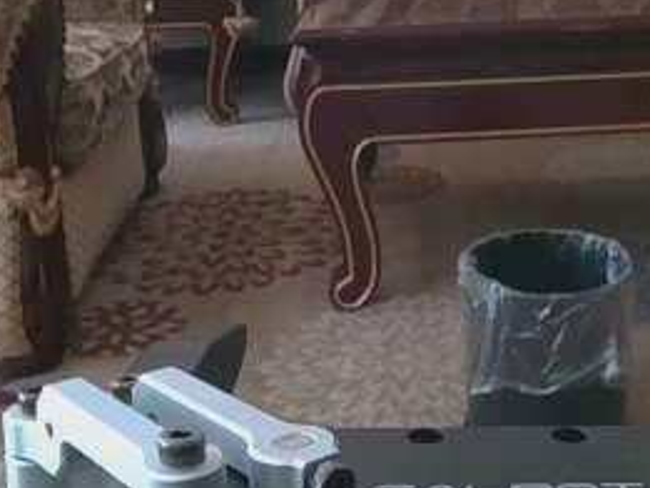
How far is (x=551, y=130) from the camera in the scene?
64.92 inches

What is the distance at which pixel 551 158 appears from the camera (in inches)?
98.89

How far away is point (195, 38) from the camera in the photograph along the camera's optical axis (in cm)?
353.2

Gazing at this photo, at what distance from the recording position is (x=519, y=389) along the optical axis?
4.077ft

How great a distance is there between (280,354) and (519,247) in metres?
0.469

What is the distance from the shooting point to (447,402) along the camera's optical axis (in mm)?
1474

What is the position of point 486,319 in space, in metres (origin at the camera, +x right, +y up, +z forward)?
(0.204, -0.094, 1.240)

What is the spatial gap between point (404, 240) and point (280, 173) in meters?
0.582

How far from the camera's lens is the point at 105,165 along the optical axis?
197.1 cm

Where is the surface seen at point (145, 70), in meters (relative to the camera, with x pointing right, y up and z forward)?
(-0.372, 0.364, 2.072)

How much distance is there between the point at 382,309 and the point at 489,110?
1.327 feet

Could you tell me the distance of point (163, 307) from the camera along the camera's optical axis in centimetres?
184.9

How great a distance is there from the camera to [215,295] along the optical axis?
6.164 ft

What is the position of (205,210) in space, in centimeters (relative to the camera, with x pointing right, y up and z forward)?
(-27.1, 8.2, 231.6)

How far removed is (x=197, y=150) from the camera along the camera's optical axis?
2750 mm
